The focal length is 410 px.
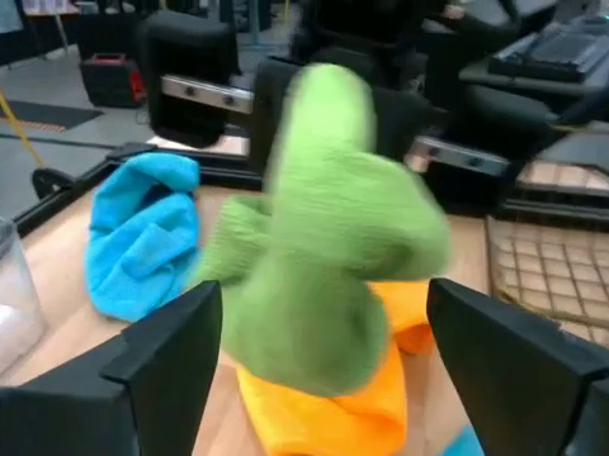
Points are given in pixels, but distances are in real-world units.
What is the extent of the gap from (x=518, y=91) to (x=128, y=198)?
0.688 metres

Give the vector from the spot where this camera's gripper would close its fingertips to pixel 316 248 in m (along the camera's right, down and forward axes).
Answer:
(-0.002, -0.015, -0.002)

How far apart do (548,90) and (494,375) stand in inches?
31.42

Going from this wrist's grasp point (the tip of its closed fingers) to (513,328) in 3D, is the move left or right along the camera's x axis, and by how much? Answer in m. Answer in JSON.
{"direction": "right", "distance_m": 0.033}

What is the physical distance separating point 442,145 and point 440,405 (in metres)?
0.207

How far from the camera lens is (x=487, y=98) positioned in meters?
0.188

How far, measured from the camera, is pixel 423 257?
0.107 meters

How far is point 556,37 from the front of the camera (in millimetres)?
878

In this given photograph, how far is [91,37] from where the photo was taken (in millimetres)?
3661

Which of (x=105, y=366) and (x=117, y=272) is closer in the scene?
(x=105, y=366)

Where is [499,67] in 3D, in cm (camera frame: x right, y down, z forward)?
(35.6, -29.5, 76.9)

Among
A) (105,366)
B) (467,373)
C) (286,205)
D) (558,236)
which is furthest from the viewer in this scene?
(558,236)

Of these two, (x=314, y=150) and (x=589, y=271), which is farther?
(x=589, y=271)

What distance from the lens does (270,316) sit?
120 millimetres

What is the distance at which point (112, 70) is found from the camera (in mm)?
3364

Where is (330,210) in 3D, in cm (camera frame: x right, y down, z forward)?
(0.6, -0.4, 10.6)

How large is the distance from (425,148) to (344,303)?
0.121m

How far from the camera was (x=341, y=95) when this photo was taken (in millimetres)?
139

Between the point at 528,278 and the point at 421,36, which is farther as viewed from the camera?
the point at 528,278

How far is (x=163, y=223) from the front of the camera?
0.452 meters

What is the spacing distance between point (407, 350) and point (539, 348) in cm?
28.3

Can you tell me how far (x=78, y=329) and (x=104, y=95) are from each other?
367.1 centimetres

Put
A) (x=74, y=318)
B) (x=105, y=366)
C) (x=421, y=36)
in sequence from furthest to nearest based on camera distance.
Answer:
(x=74, y=318) > (x=421, y=36) > (x=105, y=366)

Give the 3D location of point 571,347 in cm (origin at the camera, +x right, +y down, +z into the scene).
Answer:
(4.4, 2.0, 6.9)

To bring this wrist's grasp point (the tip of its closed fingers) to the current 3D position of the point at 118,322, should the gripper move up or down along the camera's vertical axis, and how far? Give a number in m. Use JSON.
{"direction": "down", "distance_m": 0.070}

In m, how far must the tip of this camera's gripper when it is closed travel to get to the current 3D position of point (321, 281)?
0.006

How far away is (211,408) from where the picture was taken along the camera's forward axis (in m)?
0.312
